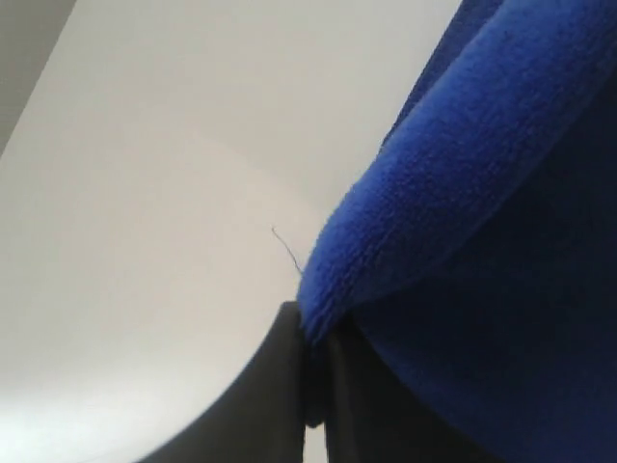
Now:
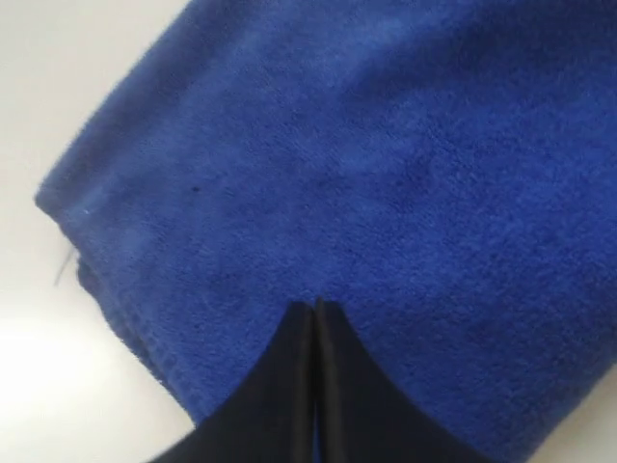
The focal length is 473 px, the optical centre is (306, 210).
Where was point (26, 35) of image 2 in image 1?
[187, 105]
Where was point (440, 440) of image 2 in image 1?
on the gripper
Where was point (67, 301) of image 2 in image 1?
[244, 319]
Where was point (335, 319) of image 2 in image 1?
on the gripper
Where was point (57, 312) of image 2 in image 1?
[237, 329]
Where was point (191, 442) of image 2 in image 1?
on the gripper
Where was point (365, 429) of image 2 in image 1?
on the gripper
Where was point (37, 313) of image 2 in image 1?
[220, 332]
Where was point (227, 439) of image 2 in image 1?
on the gripper
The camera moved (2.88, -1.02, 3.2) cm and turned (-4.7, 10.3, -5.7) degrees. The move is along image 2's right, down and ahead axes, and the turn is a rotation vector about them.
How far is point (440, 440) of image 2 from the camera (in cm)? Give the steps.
Same point in image 1: it moves with the camera, so can't triangulate
Estimated depth ~ 6.4 cm
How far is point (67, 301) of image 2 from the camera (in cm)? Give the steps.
Same point in image 1: (244, 319)
Lens distortion: small
With the camera's turn undone = (244, 319) rotated by (4.7, -10.3, 5.7) degrees = (147, 271)
Parallax in x = 147 - 67 = 80 px
Pixels from centre = 147 - 306 = -159 px
Depth = (focal length * move right - pixels from centre * move ahead) / parallax = (473 * 2.88 - (-159) * 3.2) / 80 = (1362.24 - (-508.8)) / 80 = 1871.04 / 80 = 23.4 cm
